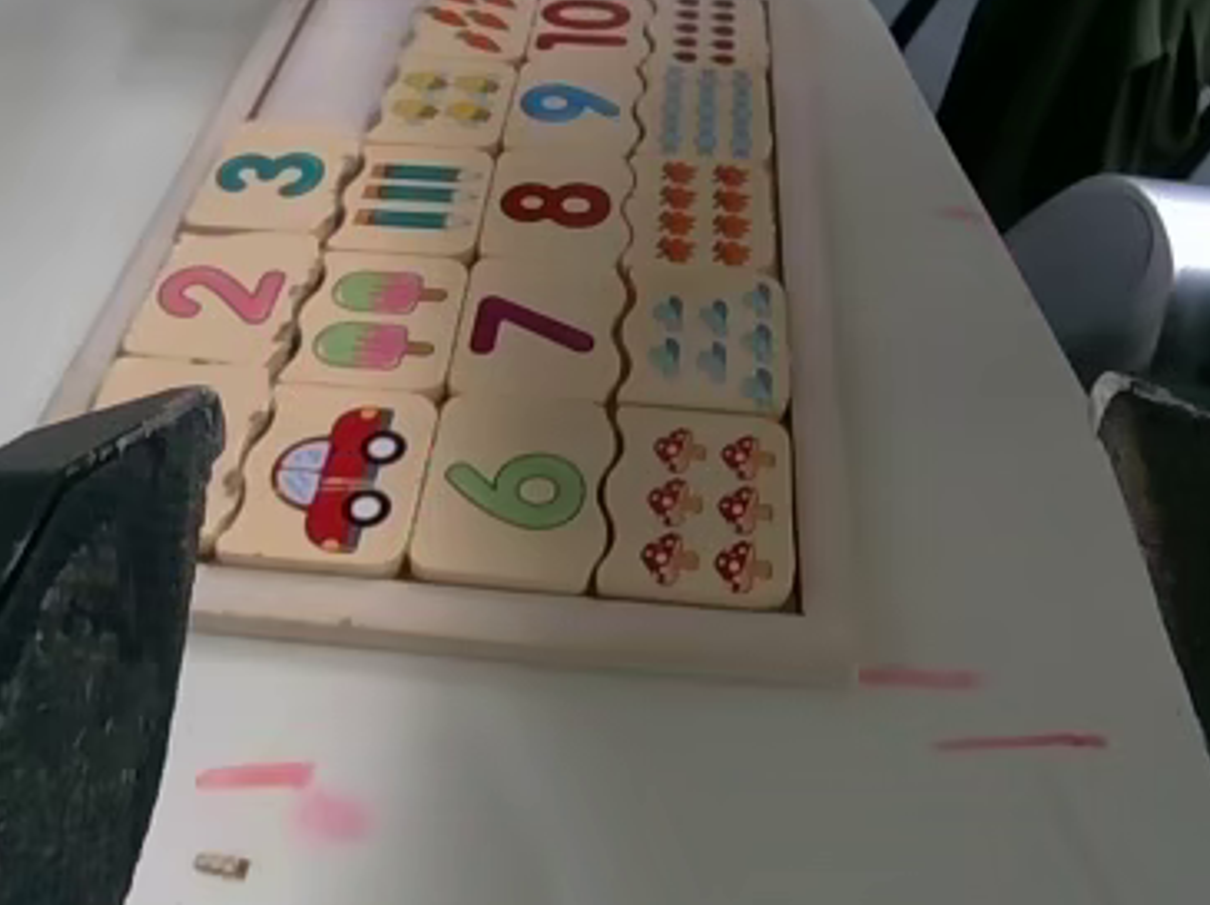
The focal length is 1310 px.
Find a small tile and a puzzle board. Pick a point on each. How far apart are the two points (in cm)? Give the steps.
Small tile: pixel (707, 333), depth ≈ 22.6 cm
Puzzle board: pixel (485, 250), depth ≈ 24.4 cm
Offset in the image plane ≈ 4.2 cm
Depth offset = 24.4 - 22.6 = 1.8 cm
Distance = sqrt(offset in the image plane^2 + depth offset^2) = sqrt(4.2^2 + 1.8^2) = 4.6 cm
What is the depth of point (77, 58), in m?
0.309
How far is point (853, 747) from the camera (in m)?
0.169
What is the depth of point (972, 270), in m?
0.250
